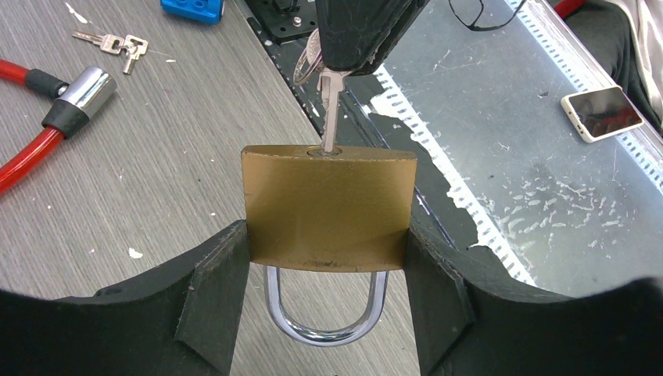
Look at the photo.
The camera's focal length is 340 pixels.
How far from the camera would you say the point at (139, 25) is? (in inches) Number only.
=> 12.7
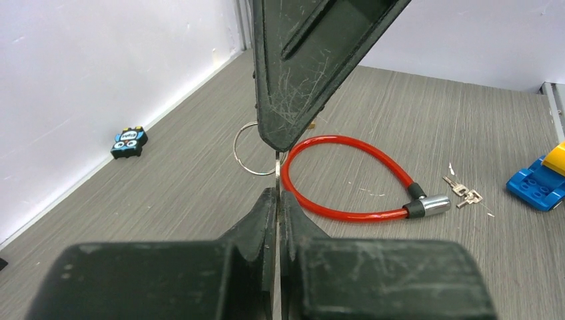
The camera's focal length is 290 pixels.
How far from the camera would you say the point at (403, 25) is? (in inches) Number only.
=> 24.9
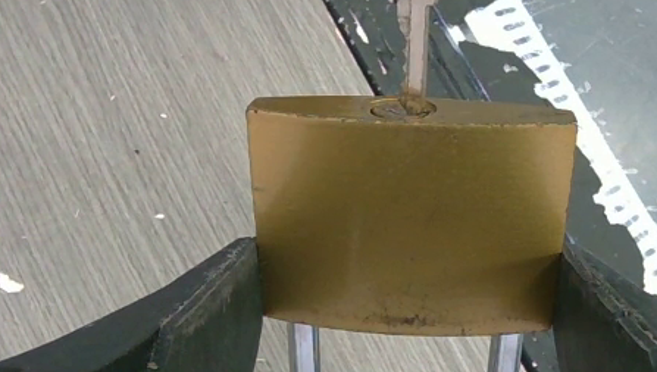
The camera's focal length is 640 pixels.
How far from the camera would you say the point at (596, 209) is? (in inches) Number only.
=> 14.2
